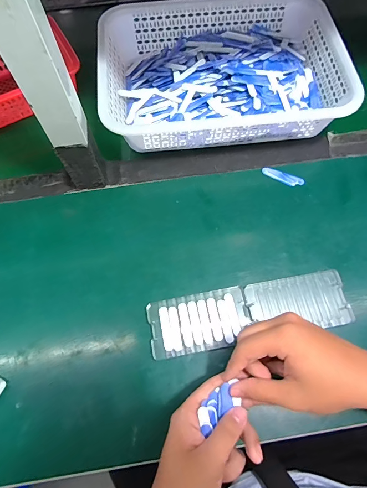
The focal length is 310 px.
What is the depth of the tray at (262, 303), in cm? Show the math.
Endpoints: (151, 332), (345, 295)
Real span ~ 24.4 cm
Apparent span = sqrt((345 - 151)**2 + (332 - 295)**2) = 197 px
Depth = focal length * real span / apparent span = 310 * 24.4 / 197 = 38.4 cm
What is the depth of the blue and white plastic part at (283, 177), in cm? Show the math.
Endpoints: (261, 170), (303, 185)
Real span ~ 6.6 cm
Apparent span = sqrt((303 - 261)**2 + (185 - 170)**2) = 45 px
Depth = focal length * real span / apparent span = 310 * 6.6 / 45 = 45.5 cm
